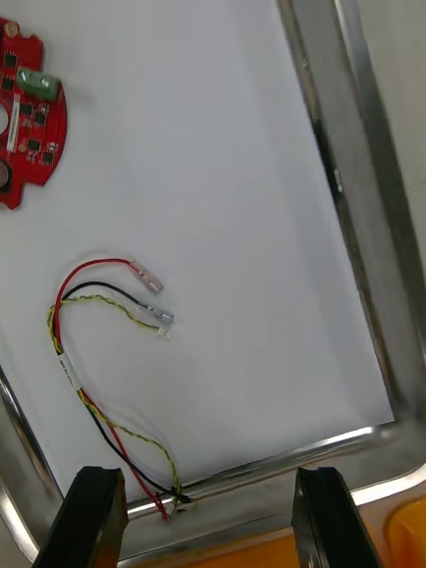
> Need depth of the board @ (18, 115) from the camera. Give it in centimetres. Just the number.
19.4
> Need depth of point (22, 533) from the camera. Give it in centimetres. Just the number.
21.4
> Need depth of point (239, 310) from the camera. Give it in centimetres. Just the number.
22.2
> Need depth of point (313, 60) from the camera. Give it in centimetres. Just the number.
19.2
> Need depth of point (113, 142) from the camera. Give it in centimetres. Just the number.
20.2
